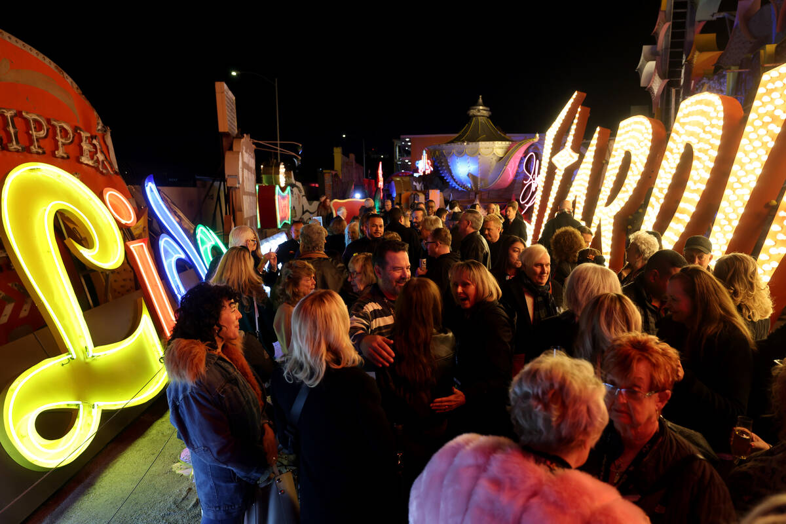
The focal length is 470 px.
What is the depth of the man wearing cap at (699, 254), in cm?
432.4
